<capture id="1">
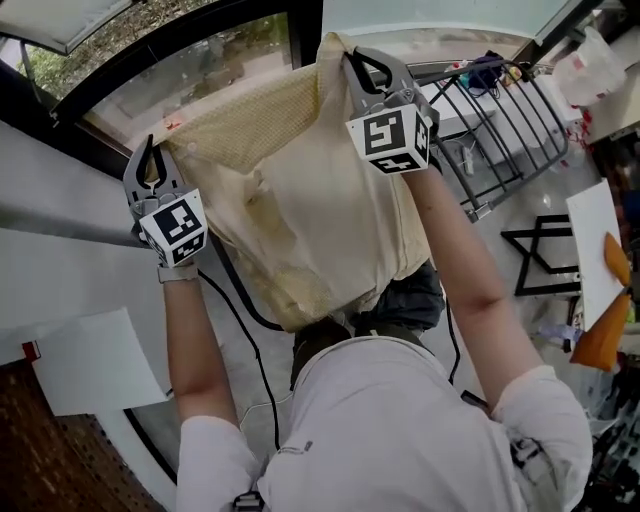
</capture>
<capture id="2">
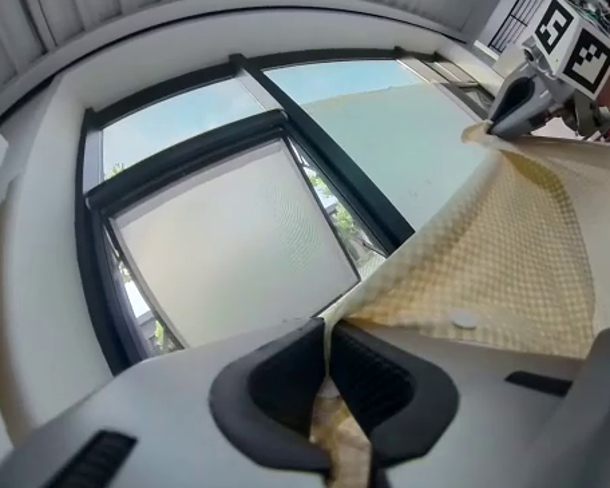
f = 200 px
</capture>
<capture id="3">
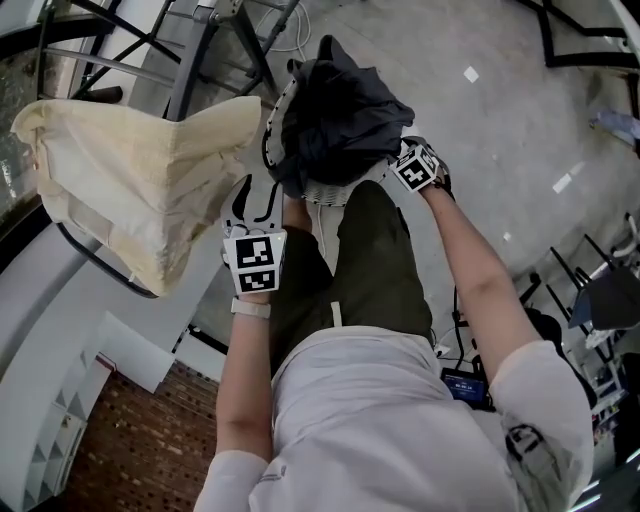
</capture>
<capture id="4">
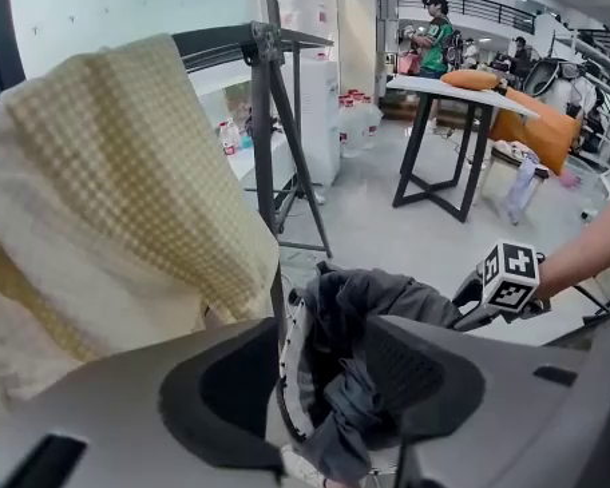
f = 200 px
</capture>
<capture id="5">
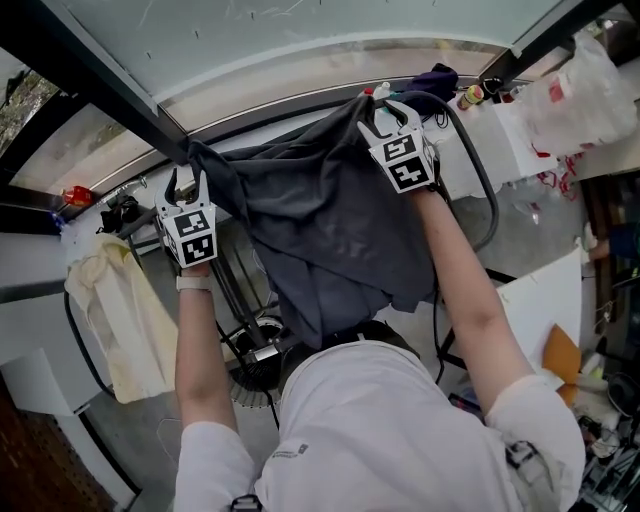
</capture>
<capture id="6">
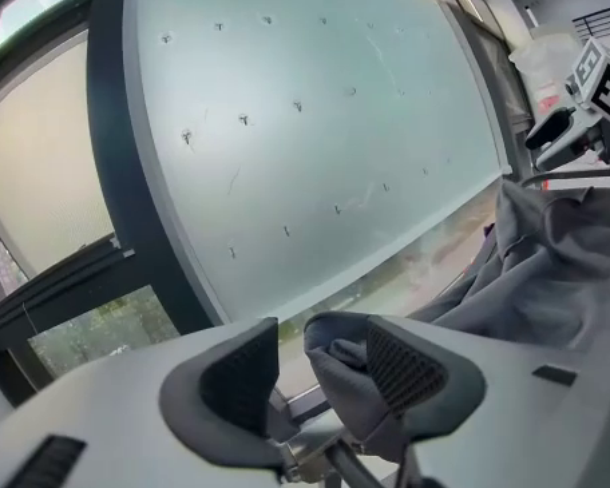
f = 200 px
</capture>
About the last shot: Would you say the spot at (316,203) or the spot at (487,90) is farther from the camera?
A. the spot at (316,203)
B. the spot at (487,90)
B

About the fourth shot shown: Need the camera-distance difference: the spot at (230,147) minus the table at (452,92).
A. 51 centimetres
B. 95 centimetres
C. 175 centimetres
A

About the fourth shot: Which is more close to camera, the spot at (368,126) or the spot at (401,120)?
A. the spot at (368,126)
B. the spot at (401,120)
A

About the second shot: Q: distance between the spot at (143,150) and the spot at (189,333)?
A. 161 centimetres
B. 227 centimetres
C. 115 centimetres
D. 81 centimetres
D

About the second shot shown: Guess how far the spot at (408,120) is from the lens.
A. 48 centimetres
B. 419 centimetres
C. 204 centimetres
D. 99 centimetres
D

